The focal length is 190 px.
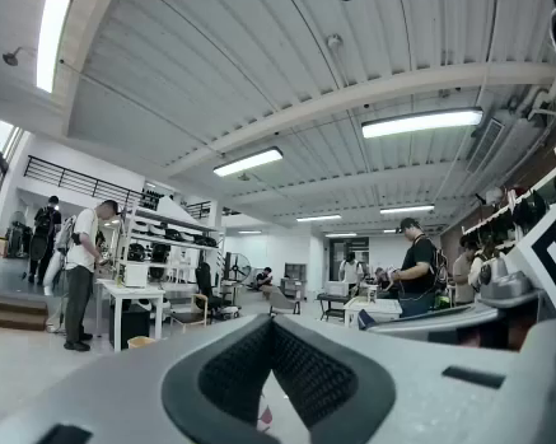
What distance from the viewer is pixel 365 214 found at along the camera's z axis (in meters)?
5.151

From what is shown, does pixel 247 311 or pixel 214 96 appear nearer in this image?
pixel 214 96

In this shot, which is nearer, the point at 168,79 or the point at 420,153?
the point at 168,79

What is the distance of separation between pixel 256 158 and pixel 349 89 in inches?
54.14

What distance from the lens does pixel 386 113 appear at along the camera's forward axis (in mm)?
1949

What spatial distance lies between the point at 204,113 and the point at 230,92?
1.693 feet

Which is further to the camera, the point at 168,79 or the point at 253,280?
the point at 253,280

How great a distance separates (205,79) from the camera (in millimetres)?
1615

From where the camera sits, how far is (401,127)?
64.31 inches

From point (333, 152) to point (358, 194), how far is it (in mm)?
1928

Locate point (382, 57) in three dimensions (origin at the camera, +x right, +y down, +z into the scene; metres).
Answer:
(0.941, -1.467, 1.284)

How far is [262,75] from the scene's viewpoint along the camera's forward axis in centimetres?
160.9

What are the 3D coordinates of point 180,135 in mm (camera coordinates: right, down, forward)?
(-1436, -1284, 2492)

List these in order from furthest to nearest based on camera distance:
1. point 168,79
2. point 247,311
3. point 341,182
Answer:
point 247,311 > point 341,182 > point 168,79

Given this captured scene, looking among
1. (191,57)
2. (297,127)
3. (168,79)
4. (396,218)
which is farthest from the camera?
(396,218)

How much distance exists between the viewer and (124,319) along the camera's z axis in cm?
165.7

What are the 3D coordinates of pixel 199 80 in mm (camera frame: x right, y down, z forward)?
(-801, -1462, 1623)

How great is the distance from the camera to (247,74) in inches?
62.42

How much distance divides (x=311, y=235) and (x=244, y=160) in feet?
11.140

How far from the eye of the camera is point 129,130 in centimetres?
224.1

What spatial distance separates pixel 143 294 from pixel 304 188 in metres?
3.452

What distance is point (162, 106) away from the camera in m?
1.904

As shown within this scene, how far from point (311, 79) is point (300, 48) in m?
0.350
